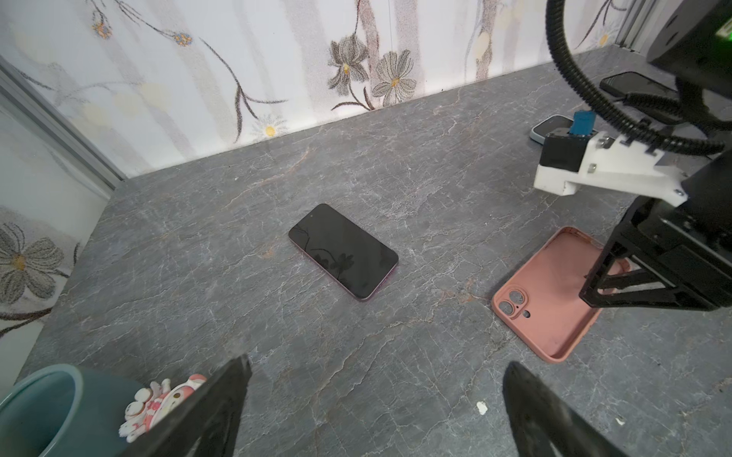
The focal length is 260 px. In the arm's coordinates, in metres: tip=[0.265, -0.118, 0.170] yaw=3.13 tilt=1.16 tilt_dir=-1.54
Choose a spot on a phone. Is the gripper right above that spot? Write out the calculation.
Phone: at (342, 252)
Spot straight below the gripper: (391, 419)
Offset right in the image ~ -0.052 m
Offset up in the image ~ 0.161 m
Image right, in the arm's axes = (cos(yaw), sin(yaw)) = (cos(3.13), sin(3.13)) = (-1.000, 0.012)
Image up, in the arm's axes = (-sin(yaw), cos(yaw)) = (-0.012, -1.000)
Move = offset right * image right + offset up * image up = -0.052 * (-1.000, 0.012) + 0.161 * (-0.012, -1.000) = (0.050, -0.162) m
Goal = tip + move = (0.265, -0.118) + (0.050, -0.162) = (0.315, -0.280) m
Distance to move = sqrt(0.050**2 + (-0.162)**2) = 0.170 m
Lined up (within 0.02 m)? 0.170 >= 0.02, so no
